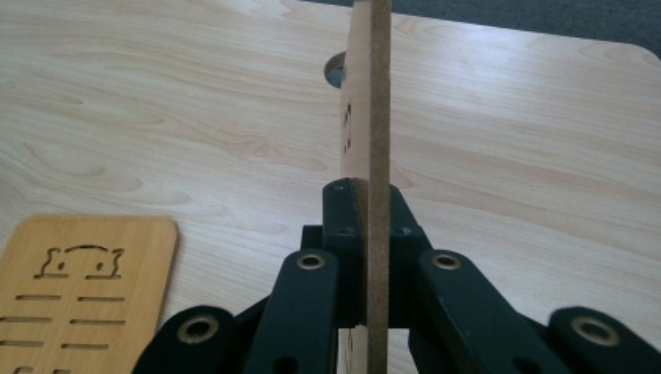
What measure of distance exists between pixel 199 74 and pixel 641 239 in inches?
14.99

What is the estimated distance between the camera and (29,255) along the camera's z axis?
25.8cm

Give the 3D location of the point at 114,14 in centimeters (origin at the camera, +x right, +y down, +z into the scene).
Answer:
(-25.4, -20.3, 39.8)

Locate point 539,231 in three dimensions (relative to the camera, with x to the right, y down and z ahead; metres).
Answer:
(0.142, 0.031, 0.231)

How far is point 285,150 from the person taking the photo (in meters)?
0.28

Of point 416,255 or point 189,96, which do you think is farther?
point 189,96

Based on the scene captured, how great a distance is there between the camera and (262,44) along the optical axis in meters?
0.35

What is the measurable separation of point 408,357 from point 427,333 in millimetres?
156

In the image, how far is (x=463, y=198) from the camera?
0.25m

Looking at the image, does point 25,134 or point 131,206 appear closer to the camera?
point 131,206

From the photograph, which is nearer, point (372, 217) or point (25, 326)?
point (372, 217)

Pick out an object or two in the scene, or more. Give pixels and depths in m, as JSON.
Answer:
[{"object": "flat board", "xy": [77, 299], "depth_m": 0.237}, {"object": "held board", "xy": [380, 123], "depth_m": 0.072}]

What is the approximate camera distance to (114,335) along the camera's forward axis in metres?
0.22

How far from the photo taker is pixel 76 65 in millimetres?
366

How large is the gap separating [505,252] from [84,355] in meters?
0.28

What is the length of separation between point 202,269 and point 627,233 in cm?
29.0

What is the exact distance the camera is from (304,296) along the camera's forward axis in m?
0.06

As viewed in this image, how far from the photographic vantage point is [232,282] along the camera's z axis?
239 millimetres
